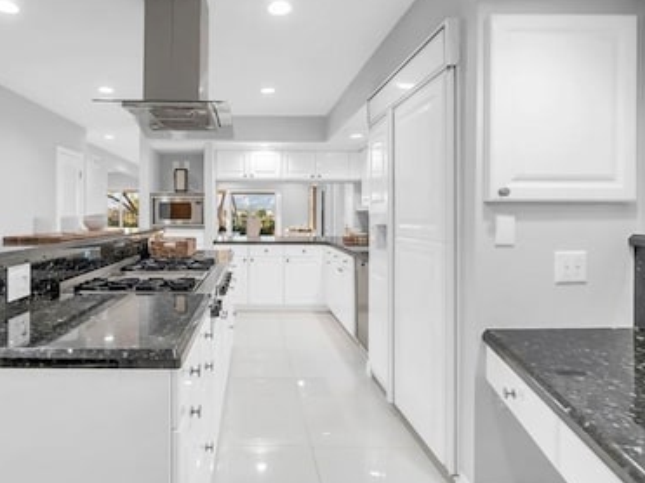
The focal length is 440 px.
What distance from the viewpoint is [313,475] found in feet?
7.09

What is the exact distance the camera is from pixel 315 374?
3.47m

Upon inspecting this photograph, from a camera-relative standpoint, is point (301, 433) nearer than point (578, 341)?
No

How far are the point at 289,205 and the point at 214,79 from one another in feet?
7.73

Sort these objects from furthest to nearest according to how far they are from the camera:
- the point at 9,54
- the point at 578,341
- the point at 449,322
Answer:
the point at 9,54
the point at 449,322
the point at 578,341

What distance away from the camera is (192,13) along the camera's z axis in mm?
2147

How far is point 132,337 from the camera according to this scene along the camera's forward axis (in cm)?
110

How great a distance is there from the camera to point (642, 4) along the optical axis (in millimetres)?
1878

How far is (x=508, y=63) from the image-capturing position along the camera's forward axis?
1805 mm

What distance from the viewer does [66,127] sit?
207 inches

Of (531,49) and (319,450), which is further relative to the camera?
(319,450)

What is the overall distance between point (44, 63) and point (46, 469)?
3507mm

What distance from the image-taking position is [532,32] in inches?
71.3

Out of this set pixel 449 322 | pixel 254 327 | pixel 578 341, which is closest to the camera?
pixel 578 341

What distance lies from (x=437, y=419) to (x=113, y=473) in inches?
64.7

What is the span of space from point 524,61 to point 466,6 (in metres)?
0.35

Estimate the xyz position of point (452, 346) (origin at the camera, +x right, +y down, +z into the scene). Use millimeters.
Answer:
(544, 455, 2080)

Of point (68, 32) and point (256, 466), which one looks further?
point (68, 32)

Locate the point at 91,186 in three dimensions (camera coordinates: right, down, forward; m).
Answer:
(-3.56, -0.84, 6.15)

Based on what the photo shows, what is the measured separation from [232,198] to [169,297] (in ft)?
13.8

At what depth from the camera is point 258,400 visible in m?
2.91

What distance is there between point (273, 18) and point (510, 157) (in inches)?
68.2

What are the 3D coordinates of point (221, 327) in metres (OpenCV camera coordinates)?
(-0.56, 0.46, 2.33)
